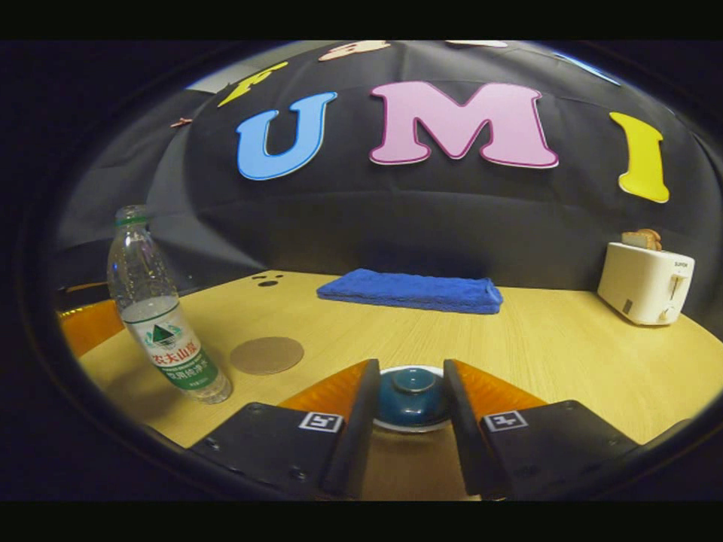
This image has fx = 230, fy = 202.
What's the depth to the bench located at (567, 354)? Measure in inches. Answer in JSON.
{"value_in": 6.8}
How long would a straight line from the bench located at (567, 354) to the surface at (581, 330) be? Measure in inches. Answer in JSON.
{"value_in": 3.7}
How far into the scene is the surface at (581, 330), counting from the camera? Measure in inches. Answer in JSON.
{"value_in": 8.3}
